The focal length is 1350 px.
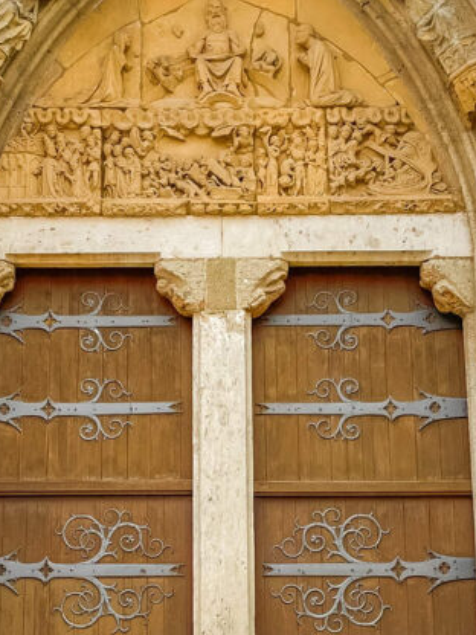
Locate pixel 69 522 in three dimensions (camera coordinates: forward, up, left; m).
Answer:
(5.55, -0.85, 0.70)

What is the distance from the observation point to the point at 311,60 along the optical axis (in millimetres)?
6105

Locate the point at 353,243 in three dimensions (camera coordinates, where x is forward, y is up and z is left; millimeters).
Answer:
(5852, 315, -496)

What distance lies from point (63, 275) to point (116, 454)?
2.71 feet

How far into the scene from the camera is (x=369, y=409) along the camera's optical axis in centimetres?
574

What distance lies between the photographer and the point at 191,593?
5.46 metres

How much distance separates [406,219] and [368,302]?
0.40 meters

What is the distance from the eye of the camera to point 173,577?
18.0 feet

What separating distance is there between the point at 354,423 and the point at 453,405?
428mm

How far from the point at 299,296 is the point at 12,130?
1.45 metres

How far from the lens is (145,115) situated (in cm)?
602

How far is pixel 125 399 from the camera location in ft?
18.8

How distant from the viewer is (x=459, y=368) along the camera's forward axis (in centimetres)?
580

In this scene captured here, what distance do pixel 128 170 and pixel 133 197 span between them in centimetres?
13

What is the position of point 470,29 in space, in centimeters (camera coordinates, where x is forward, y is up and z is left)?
(575, 119, -97)

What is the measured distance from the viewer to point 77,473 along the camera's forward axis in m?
5.62

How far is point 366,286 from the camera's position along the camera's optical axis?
5912mm

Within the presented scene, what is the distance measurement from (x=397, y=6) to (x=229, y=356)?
172 cm
